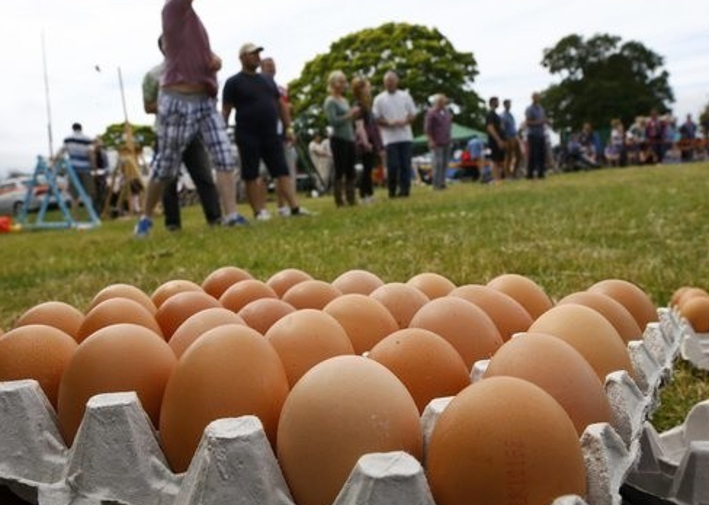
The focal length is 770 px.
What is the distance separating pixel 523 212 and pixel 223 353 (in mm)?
6577

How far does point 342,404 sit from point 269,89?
24.5 feet

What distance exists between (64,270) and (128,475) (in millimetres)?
4565

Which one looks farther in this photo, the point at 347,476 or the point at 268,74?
the point at 268,74

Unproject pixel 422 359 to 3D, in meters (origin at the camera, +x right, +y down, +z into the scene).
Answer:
(0.11, 0.18, 1.26)

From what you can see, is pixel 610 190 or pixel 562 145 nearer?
pixel 610 190

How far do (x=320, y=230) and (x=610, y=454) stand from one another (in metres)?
5.72

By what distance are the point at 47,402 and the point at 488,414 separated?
2.55ft

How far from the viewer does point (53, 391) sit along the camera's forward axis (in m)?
1.41

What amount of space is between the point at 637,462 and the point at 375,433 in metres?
0.37

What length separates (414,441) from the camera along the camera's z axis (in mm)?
1041

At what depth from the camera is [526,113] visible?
17465 millimetres

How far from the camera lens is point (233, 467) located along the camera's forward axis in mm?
988

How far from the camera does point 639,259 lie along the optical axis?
405cm

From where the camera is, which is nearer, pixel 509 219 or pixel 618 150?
pixel 509 219

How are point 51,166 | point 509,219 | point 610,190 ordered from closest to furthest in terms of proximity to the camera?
point 509,219 → point 610,190 → point 51,166

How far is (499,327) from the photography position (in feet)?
5.43

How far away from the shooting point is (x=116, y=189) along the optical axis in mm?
17867

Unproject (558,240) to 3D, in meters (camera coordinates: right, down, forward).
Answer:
(1.35, -0.08, 5.02)

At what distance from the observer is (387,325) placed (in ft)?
5.23

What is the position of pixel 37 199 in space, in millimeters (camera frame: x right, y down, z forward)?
(-11247, -1888, 27708)

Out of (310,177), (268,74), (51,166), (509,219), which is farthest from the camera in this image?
(310,177)

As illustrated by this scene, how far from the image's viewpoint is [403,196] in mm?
12690
